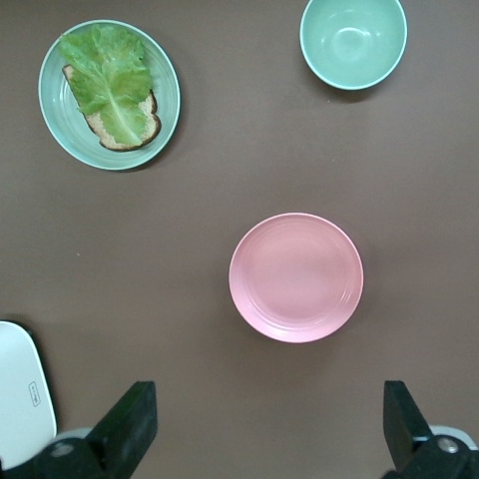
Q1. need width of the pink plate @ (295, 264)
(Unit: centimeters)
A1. 19.7 cm

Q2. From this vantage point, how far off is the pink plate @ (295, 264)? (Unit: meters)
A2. 0.590 m

